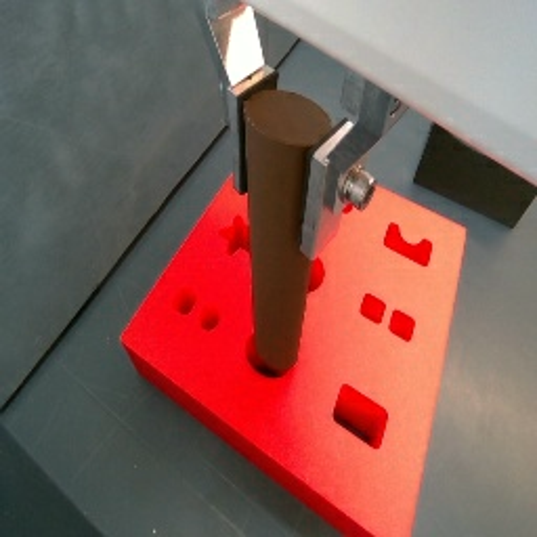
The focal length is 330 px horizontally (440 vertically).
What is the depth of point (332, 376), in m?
0.25
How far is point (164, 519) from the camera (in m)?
0.25
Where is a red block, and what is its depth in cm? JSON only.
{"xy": [349, 437], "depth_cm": 22.6}
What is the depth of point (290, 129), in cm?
12.1
